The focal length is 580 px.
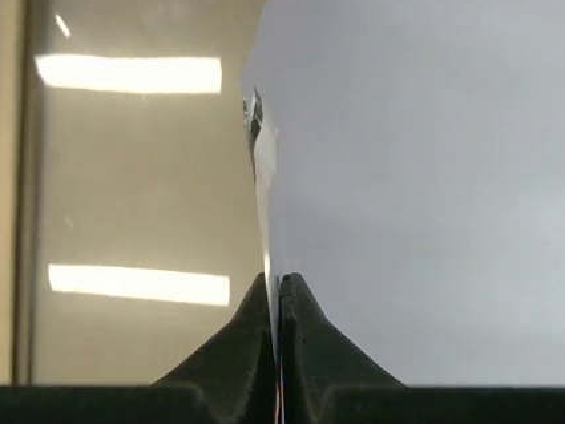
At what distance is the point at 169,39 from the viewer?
370 millimetres

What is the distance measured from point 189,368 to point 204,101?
307mm

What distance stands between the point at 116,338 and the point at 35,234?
3.69 inches

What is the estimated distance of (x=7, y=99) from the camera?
0.395 m

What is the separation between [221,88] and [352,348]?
30.0 centimetres

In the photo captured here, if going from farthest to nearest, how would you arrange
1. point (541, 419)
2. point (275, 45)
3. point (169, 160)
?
point (169, 160) → point (275, 45) → point (541, 419)

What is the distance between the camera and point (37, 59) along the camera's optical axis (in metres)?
0.385

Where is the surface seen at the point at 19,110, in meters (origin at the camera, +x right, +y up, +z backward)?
(-0.180, 0.069, -0.395)

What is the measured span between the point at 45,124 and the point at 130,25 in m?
0.089

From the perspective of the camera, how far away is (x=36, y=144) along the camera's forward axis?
0.396 metres

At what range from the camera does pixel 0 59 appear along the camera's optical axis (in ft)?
1.280

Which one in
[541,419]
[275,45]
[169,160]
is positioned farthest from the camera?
[169,160]

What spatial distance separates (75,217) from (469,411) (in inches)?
15.81

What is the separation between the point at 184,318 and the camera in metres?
0.407

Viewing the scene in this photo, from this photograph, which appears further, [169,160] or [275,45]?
[169,160]

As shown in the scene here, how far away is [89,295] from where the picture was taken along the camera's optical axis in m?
0.414

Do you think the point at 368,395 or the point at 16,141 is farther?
the point at 16,141

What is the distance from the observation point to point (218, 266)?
395mm

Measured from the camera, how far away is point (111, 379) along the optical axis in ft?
1.395

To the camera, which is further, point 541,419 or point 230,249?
point 230,249

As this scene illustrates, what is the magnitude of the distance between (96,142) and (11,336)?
0.167 meters

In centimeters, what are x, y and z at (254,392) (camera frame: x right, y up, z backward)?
(-0.4, -2.4, -7.6)

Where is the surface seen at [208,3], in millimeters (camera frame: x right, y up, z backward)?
(-46, 130, -362)
